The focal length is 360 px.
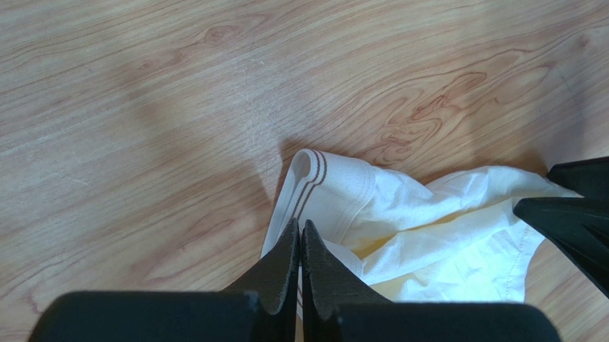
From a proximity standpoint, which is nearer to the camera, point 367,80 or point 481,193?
point 367,80

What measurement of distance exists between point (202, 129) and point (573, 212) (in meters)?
0.200

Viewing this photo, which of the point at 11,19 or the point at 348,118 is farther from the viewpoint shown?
the point at 348,118

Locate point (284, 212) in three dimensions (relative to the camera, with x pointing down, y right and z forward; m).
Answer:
(0.020, -0.010, 0.175)

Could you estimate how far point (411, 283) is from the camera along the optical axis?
0.702 ft

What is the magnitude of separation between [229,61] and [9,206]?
0.328 ft

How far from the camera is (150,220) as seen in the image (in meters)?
0.154

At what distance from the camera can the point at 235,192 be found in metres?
0.165

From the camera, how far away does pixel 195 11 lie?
0.138 meters

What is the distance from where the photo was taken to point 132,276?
6.23 inches

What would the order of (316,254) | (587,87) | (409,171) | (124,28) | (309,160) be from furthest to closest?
(587,87) > (409,171) > (309,160) > (124,28) > (316,254)

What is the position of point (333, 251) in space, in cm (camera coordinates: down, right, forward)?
(4.1, 1.5, 18.0)

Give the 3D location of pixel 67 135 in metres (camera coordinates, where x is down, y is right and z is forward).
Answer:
(-0.013, -0.089, 0.133)

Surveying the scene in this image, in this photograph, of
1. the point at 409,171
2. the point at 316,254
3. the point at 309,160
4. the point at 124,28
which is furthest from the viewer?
the point at 409,171

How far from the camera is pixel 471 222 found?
21.4 cm

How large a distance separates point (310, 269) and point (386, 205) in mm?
102

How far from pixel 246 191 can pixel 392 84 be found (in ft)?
0.294

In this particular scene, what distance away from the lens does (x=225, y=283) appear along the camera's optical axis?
17.7 centimetres

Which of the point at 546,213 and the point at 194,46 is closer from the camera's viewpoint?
the point at 194,46

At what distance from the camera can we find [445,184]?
207 mm

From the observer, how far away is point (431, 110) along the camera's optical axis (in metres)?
0.195

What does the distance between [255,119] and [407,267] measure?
11.7 cm

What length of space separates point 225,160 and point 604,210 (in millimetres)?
193
